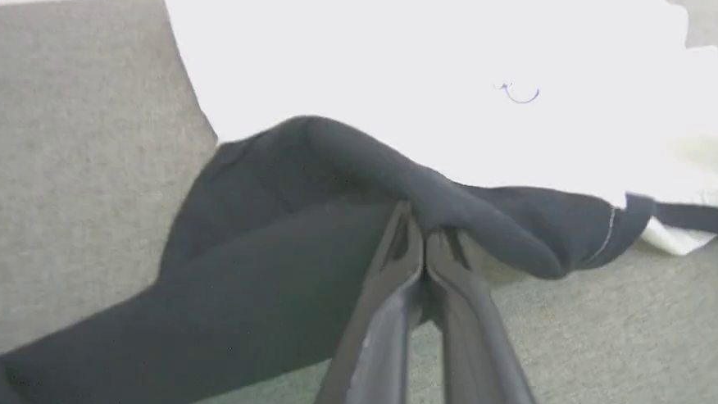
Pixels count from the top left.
The spot at pixel (11, 233) from the spot at pixel (60, 177), distance? Use inches. No need to be exact. Answer in JSON.
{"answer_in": 1}

The spot at pixel (511, 129) from the spot at pixel (617, 360), distance? Use inches. No need to be exact. Answer in JSON.
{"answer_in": 5}

The spot at pixel (46, 341) from the spot at pixel (448, 158), distance? Use inches. No need to be exact. Answer in JSON.
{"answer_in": 7}

distance camera the spot at pixel (617, 360)
Use inches. No need to be exact. Answer in JSON.
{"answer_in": 7}

Relative to the camera, is the spot at pixel (511, 129) farther off than the spot at pixel (60, 177)? Answer in JSON.
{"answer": true}

please estimate depth for the spot at pixel (448, 158)
Use inches. No need to be exact. Answer in JSON.
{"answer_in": 8}

For this image, determine the depth of the spot at pixel (11, 233). Use inches. No need to be exact. Answer in JSON.
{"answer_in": 7}

Compare the depth of the spot at pixel (46, 341) and the spot at pixel (551, 13); which is closer to the camera? Answer in JSON.
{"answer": "spot at pixel (46, 341)"}

